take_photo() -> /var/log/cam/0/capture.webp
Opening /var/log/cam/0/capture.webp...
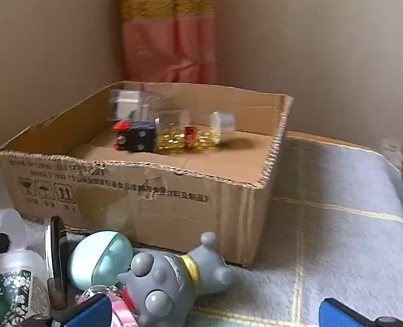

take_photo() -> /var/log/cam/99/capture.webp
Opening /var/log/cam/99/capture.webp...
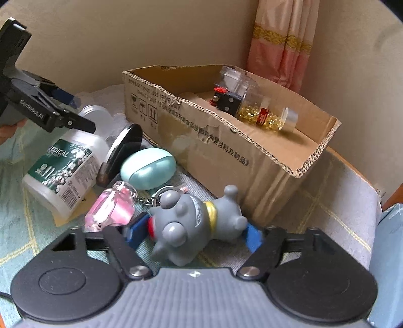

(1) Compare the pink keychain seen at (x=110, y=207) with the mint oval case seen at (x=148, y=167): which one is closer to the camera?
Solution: pink keychain
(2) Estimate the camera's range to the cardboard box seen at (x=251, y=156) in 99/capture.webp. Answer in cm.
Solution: 12.5
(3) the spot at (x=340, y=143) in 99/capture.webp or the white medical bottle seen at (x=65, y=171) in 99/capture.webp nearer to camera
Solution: white medical bottle seen at (x=65, y=171) in 99/capture.webp
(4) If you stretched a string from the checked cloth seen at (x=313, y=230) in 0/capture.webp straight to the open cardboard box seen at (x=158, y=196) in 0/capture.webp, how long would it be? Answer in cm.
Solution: 15.0
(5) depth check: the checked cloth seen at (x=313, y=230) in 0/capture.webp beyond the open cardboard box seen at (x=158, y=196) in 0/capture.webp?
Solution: yes
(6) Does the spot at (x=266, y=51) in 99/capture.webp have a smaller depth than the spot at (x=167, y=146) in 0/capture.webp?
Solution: no
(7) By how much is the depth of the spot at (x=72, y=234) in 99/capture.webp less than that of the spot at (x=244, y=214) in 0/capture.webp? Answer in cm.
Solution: 14.2
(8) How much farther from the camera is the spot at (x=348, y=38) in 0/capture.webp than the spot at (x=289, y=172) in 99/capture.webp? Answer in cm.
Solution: 78.9
